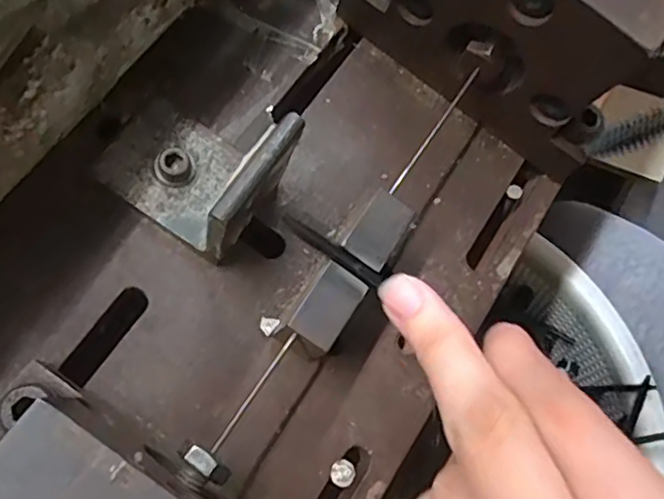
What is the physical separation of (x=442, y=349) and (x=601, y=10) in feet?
0.328

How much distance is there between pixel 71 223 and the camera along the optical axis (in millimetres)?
187

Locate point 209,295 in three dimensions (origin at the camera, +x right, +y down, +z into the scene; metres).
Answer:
(-0.039, 0.014, 0.192)

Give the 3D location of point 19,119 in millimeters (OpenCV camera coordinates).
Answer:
(-106, -44, 206)

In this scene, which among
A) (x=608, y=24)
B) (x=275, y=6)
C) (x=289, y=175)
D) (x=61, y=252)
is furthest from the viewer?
(x=275, y=6)

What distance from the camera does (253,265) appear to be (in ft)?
0.649

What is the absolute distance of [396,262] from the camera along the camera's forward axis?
0.680ft

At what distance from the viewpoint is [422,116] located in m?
0.224

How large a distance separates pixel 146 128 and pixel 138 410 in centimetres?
8.7

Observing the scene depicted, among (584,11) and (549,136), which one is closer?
(584,11)

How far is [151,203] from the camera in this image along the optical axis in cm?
18.9

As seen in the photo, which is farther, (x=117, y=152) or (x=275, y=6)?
(x=275, y=6)

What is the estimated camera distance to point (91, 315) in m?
0.183

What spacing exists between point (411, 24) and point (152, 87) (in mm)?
90

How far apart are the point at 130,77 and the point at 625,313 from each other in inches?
14.53

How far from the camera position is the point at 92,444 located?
0.365 ft

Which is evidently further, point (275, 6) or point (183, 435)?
point (275, 6)

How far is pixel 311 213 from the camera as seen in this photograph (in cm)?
20.5

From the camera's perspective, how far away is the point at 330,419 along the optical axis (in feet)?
0.627

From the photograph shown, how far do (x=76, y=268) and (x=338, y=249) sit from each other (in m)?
0.081

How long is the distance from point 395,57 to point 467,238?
0.238ft

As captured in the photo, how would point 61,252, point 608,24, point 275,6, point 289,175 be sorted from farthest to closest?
point 275,6, point 289,175, point 61,252, point 608,24

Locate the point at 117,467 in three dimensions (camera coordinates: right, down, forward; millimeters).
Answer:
(-39, 40, 111)
